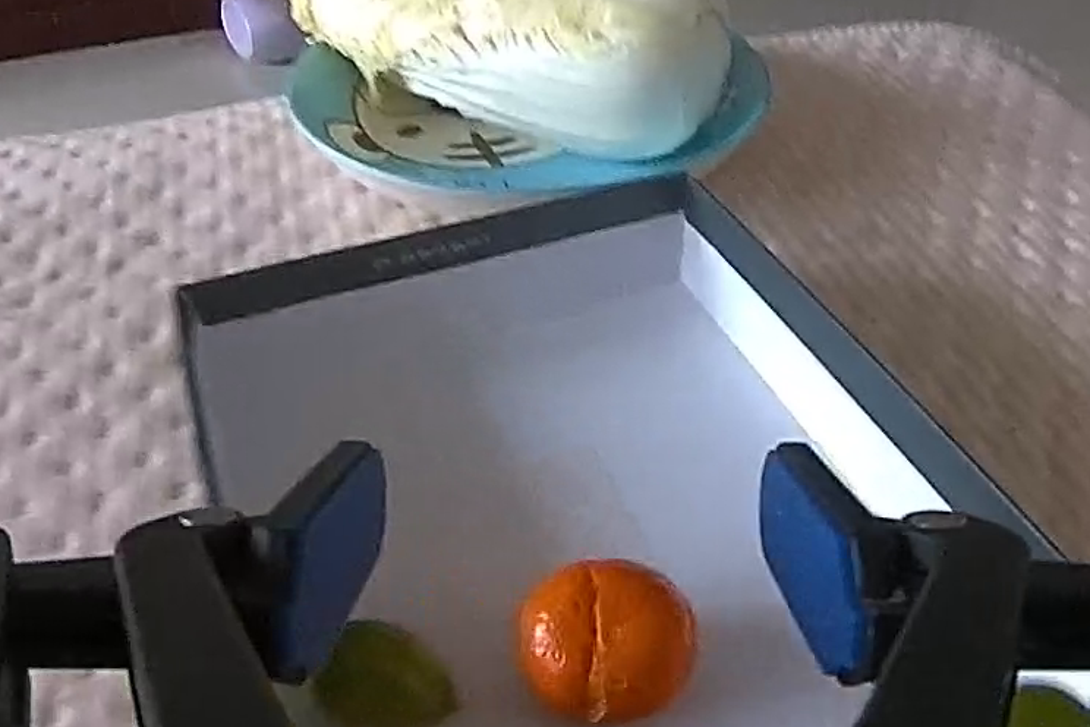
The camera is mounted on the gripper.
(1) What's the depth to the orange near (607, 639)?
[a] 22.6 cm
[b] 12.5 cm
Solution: a
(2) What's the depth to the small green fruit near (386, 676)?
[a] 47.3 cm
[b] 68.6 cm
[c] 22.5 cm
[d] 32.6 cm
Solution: c
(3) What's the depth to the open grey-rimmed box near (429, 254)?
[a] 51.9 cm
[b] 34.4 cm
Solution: b
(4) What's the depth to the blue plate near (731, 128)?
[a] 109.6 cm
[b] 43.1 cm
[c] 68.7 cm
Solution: b
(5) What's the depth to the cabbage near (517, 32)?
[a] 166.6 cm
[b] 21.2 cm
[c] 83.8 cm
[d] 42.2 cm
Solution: d
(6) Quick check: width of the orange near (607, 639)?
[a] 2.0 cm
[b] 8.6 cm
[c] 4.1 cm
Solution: c
